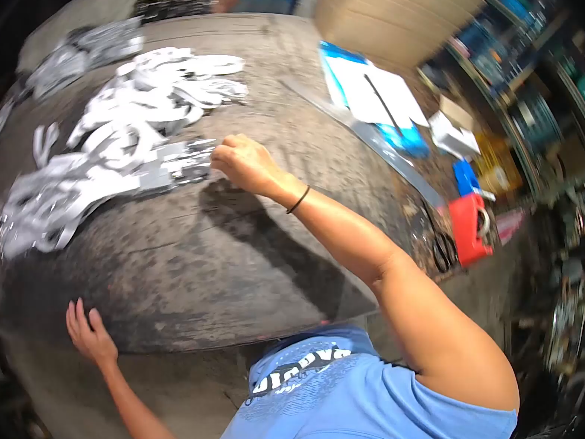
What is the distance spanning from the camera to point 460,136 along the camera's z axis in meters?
0.683

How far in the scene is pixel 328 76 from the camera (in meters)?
0.637

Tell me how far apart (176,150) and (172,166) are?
0.043 metres

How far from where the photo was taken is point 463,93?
0.987 meters

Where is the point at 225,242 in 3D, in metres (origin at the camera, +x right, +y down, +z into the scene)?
(-0.129, 0.045, 0.429)

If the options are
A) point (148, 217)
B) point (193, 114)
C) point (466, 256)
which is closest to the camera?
point (148, 217)

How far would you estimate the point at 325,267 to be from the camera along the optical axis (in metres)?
0.456

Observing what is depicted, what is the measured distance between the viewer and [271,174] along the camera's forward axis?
13.70 inches

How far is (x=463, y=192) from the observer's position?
62.4 centimetres

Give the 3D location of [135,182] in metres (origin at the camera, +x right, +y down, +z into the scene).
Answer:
(-0.310, -0.074, 0.369)

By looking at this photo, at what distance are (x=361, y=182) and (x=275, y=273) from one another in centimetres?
30.9

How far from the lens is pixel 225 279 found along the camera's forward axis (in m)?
0.406

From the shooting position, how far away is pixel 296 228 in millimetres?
473

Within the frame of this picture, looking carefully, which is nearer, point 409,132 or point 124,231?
point 124,231

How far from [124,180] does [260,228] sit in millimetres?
305

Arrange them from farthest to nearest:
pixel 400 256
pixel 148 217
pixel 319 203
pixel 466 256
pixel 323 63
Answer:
pixel 323 63 > pixel 466 256 > pixel 148 217 > pixel 319 203 > pixel 400 256

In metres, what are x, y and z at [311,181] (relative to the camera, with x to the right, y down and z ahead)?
(0.043, -0.087, 0.522)

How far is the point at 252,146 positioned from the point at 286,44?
0.617 meters

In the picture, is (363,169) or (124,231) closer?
(124,231)

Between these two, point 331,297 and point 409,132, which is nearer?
point 331,297

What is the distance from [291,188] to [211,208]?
0.184 m

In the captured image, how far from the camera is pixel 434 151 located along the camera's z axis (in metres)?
0.689

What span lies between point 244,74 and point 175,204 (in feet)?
1.448
